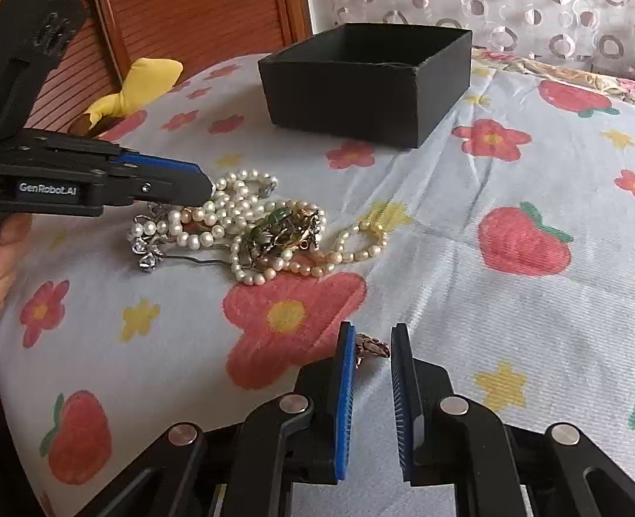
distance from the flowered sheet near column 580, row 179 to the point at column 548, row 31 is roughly 192.0 cm
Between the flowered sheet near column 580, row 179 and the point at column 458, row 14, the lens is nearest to the flowered sheet near column 580, row 179.
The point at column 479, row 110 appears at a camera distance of 24.7 cm.
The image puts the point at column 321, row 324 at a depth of 14.7 cm.
